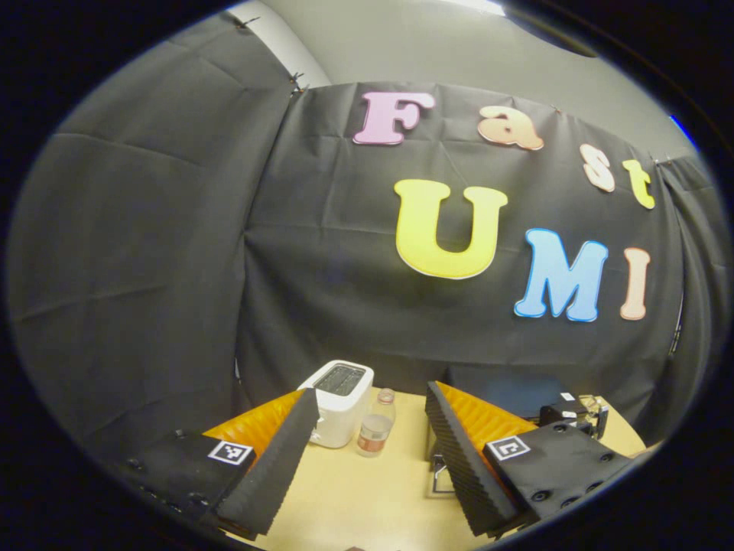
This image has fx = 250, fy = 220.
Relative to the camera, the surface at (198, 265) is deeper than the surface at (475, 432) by 0.469 metres.
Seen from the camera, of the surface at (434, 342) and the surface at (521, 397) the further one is the surface at (434, 342).
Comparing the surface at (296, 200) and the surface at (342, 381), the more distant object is the surface at (296, 200).
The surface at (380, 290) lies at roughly 0.728 metres from the camera.
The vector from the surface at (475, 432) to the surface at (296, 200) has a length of 0.821 metres.
